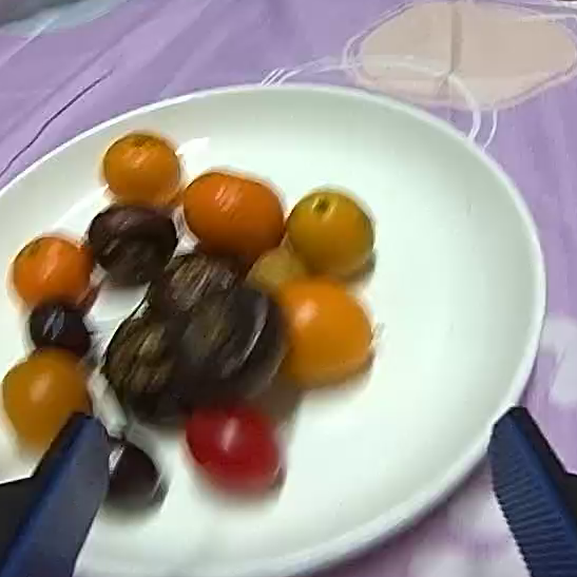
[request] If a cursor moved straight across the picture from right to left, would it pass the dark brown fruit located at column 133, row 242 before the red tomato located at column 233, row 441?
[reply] no
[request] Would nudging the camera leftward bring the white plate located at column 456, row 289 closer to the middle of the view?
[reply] no
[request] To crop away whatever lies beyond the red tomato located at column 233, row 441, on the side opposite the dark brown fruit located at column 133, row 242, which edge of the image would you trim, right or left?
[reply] right
